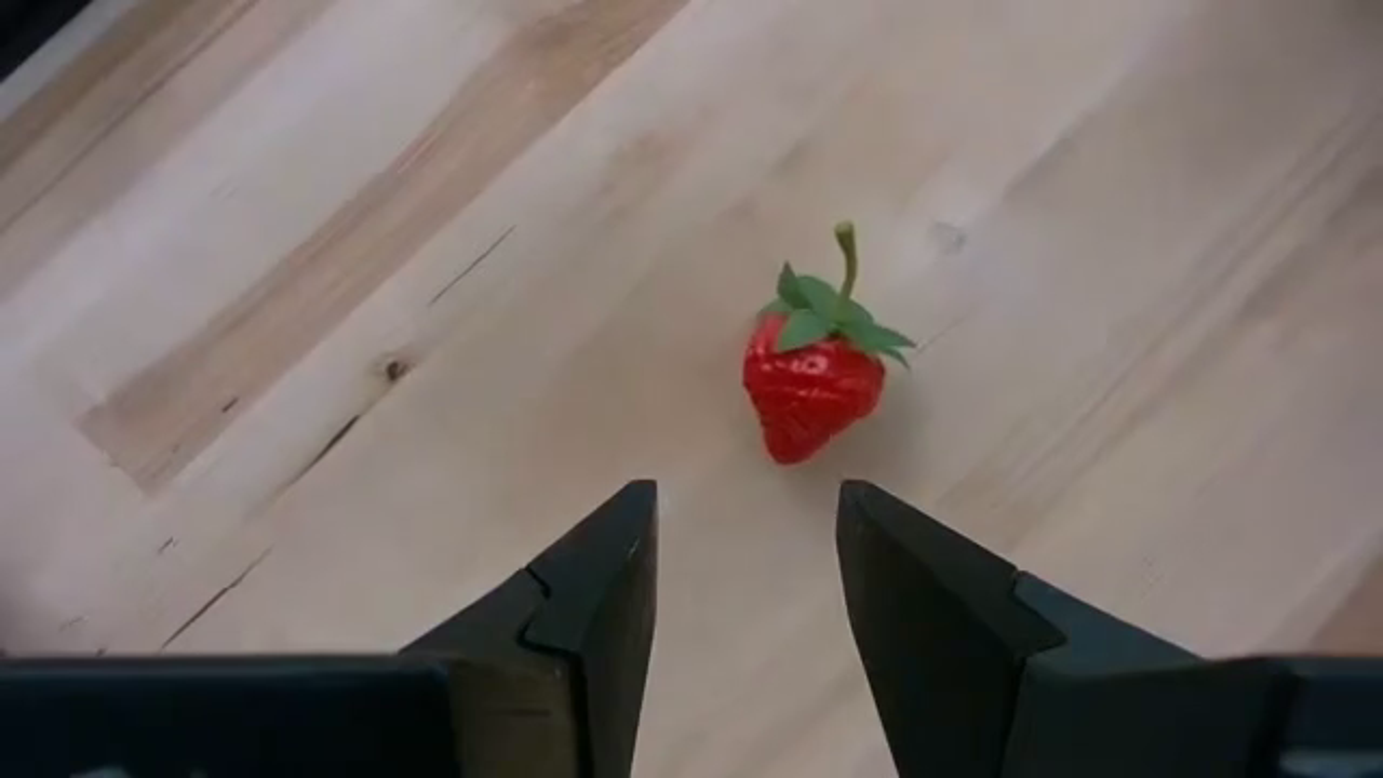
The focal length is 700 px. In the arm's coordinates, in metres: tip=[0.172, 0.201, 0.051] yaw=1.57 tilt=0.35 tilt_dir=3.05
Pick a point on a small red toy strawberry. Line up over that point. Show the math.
Small red toy strawberry: pixel (815, 379)
Going straight down, the gripper lands at: (729, 473)
Error right in the image ≈ 0.017 m
Error up in the image ≈ 0.023 m
Image right, in the arm's axes = (cos(yaw), sin(yaw)) = (cos(1.57), sin(1.57)) = (0.001, 1.000)
Image up, in the arm's axes = (-sin(yaw), cos(yaw)) = (-1.000, 0.001)
Move = error right × image right + error up × image up = 0.017 × (0.001, 1.000) + 0.023 × (-1.000, 0.001) = (-0.023, 0.017) m
Goal = tip + move = (0.172, 0.201) + (-0.023, 0.017) = (0.149, 0.218) m
Length of the move = √((-0.023)² + 0.017²) = 0.029 m
Lined up to begin with (within 0.02 m)? 0.029 ≥ 0.02, so no
